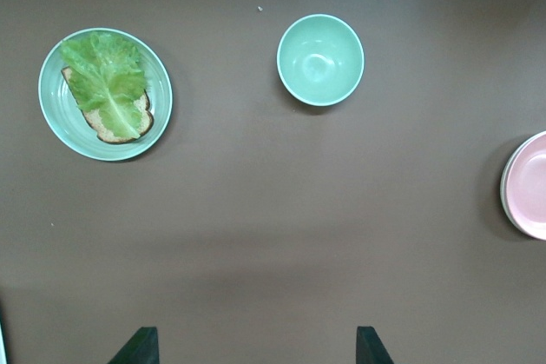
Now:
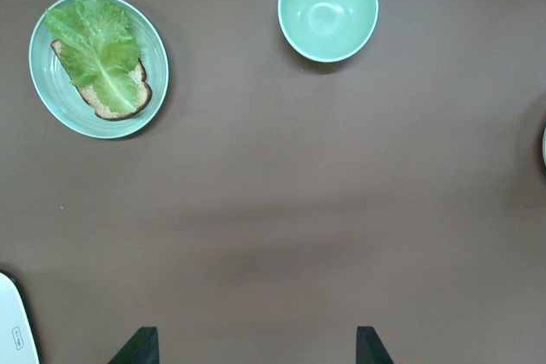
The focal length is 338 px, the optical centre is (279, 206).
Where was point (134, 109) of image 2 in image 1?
[137, 136]
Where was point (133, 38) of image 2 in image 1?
[141, 71]
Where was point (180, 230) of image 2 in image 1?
[169, 252]
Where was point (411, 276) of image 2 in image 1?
[386, 303]
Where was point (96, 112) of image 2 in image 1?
[98, 135]
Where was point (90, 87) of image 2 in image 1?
[96, 112]
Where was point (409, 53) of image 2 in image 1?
[388, 102]
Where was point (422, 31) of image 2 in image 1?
[399, 85]
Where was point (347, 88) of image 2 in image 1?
[333, 129]
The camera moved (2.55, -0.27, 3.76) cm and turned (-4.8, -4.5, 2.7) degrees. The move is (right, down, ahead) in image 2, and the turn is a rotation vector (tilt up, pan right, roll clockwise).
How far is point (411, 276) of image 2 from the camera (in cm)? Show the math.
Match in image 1: (386, 303)
Lens distortion: small
With the camera's turn undone = (386, 303) rotated by (4.8, 4.5, -2.7) degrees = (417, 270)
Parallax in x = 417 - 411 = 6 px, too small to triangulate
Depth ≈ 58.3 cm
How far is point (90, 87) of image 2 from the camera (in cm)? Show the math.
Match in image 1: (96, 112)
Lens distortion: small
With the camera's turn undone = (96, 112) rotated by (4.8, 4.5, -2.7) degrees = (120, 93)
Parallax in x = 120 - 90 = 30 px
Pixels from centre = 120 - 279 = -159 px
Depth = (focal length * move right - pixels from centre * move ahead) / parallax = (338 * 2.55 - (-159) * 3.76) / 30 = (861.9 - (-597.84)) / 30 = 1459.74 / 30 = 48.7 cm
